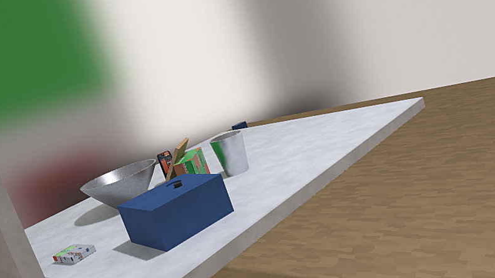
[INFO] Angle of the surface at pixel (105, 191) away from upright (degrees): 33
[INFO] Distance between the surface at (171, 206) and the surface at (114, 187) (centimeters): 35
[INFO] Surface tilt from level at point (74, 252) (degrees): 1
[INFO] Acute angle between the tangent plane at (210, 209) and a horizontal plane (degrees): 90
